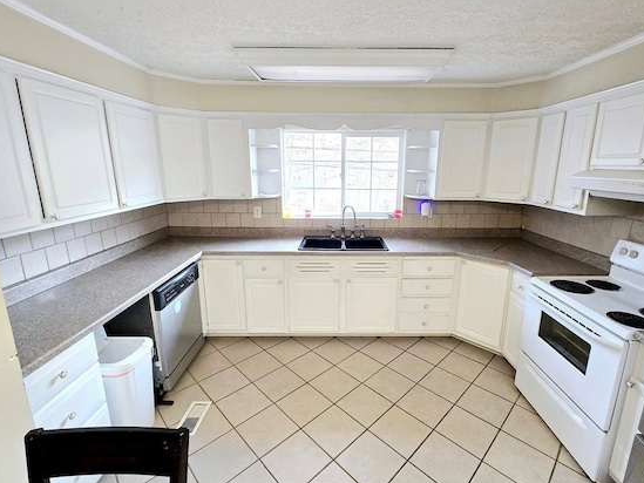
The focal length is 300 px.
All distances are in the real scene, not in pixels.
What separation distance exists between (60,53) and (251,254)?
1757 millimetres

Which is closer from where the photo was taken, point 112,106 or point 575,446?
point 575,446

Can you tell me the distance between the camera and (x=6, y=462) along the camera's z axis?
0.98 meters

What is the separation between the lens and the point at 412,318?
282cm

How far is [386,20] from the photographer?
153 centimetres

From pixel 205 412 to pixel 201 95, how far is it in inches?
101

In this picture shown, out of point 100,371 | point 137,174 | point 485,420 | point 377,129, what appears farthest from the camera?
point 377,129

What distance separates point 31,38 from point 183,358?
2.19 m

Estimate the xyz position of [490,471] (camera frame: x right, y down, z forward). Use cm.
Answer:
(94, 127, 166)

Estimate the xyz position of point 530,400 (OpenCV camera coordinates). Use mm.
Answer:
(1442, 1091, 2047)

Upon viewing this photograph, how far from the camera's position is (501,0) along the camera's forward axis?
1.31 meters

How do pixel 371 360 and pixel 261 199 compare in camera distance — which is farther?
pixel 261 199

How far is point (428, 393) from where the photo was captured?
223 centimetres

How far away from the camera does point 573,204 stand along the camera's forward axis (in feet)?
6.92

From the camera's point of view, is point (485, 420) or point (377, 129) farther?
point (377, 129)

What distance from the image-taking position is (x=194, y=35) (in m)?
1.77

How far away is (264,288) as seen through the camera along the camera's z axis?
9.10 feet

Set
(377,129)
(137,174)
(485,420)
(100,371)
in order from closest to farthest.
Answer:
1. (100,371)
2. (485,420)
3. (137,174)
4. (377,129)

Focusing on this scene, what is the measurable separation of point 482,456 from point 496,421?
0.32m

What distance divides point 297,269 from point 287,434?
49.1 inches

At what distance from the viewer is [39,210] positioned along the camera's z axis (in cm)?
161

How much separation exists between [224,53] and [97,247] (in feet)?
5.62

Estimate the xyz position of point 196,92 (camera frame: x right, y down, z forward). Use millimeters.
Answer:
(-1119, -1345, 2685)
